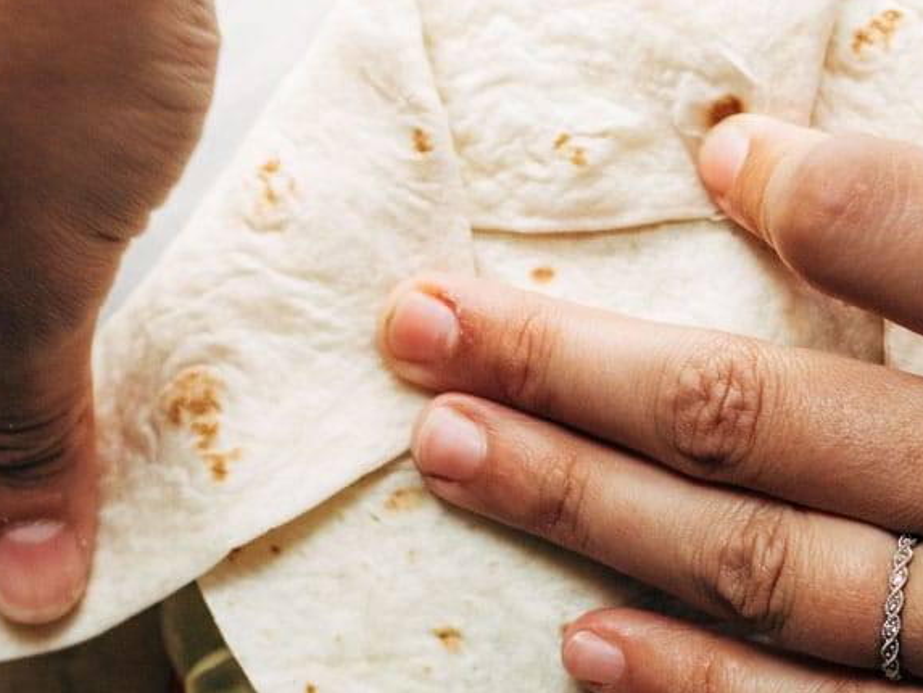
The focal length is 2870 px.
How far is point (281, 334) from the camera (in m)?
0.378
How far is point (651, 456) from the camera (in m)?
0.371
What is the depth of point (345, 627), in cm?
38.0
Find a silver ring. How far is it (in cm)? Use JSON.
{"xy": [894, 606], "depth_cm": 36.3}
